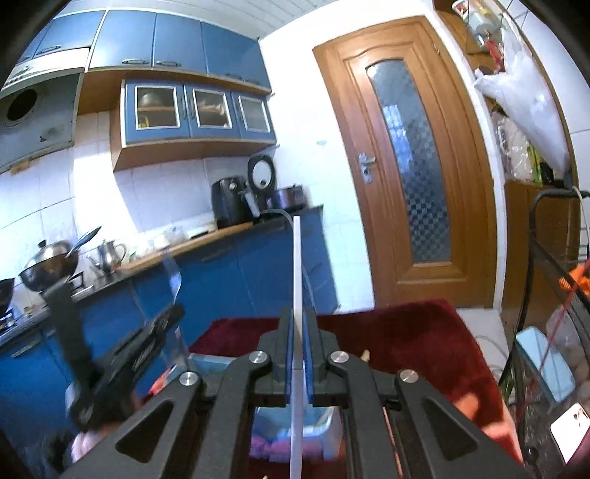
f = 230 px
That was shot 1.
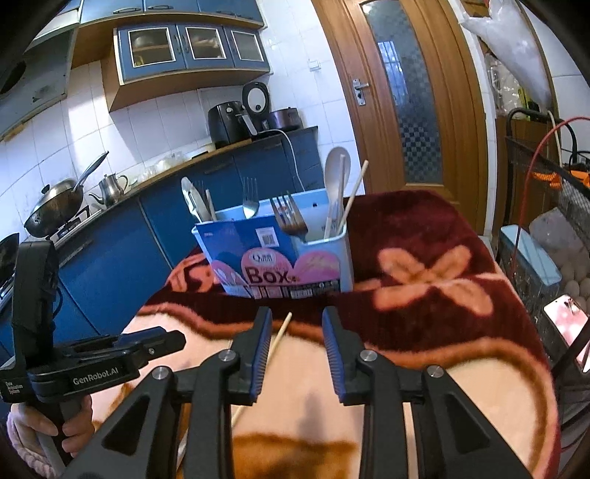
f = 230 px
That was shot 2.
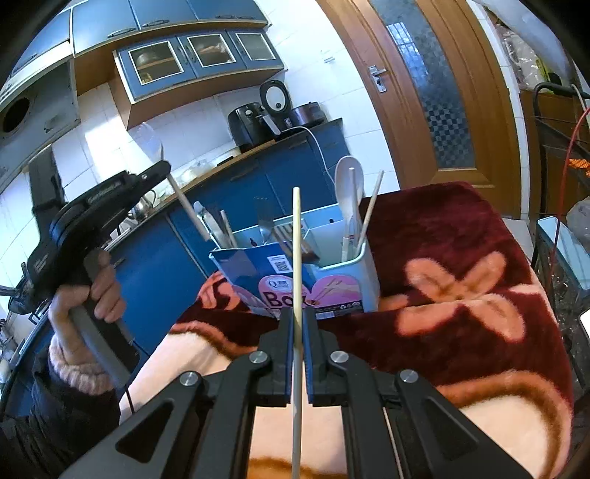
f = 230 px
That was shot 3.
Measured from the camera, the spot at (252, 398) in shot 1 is 6.6 centimeters away.
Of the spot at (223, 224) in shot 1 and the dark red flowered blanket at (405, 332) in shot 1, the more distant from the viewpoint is the spot at (223, 224) in shot 1.
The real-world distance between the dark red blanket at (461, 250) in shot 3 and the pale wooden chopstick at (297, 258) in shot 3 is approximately 24.1 centimeters.
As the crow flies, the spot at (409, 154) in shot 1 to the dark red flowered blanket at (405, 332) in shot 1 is 111.3 centimeters.
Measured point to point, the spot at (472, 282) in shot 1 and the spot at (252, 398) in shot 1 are 148.6 centimeters apart.
